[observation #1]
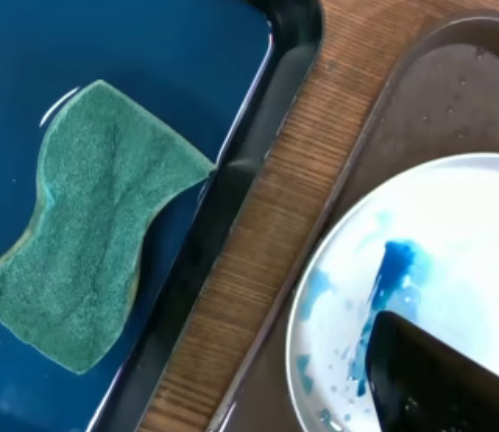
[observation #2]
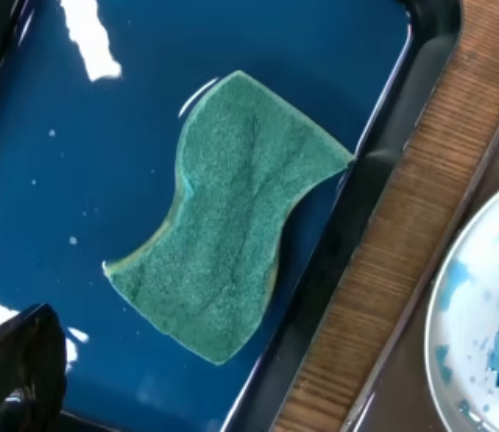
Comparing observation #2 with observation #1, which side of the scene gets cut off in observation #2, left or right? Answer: Right
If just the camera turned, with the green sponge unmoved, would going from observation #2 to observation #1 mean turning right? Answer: Yes
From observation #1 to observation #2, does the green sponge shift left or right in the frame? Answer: Right
